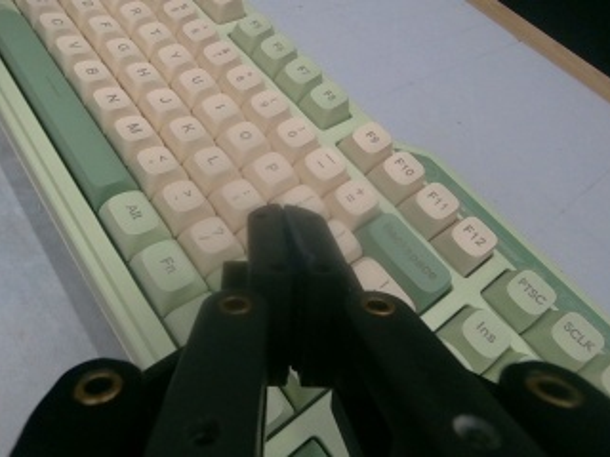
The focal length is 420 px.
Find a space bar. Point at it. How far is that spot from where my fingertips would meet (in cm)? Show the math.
Where the fingertips would meet: at (281, 252), depth ≈ 11.2 cm
Space bar: at (101, 176), depth ≈ 14.9 cm
Forward = object depth - fingertip depth = 14.9 - 11.2 = 3.7 cm
Right of the fingertips ≈ -6.2 cm
Down from the fingertips ≈ -2.5 cm
Distance = sqrt(forward^2 + right^2 + down^2) = sqrt(3.7^2 + (-6.2)^2 + (-2.5)^2) = 7.6 cm
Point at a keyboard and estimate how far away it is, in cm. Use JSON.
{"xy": [180, 124], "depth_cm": 16.8}
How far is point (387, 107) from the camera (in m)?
0.26
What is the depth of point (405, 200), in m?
0.17
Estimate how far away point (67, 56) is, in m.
0.18
